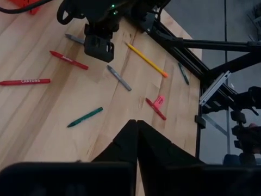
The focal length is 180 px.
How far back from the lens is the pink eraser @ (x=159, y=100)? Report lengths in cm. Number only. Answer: 52.5
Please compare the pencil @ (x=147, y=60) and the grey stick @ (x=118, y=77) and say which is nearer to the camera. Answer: grey stick
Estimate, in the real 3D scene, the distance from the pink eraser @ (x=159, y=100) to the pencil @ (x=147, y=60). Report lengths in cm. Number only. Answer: 13.0
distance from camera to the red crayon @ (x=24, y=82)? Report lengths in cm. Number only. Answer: 31.2
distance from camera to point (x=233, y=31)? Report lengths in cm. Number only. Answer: 393.6
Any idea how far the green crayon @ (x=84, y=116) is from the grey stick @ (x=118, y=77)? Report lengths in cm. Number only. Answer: 14.3
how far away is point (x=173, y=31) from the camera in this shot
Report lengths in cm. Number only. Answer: 69.6
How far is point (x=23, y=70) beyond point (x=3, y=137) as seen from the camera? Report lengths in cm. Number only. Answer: 4.7
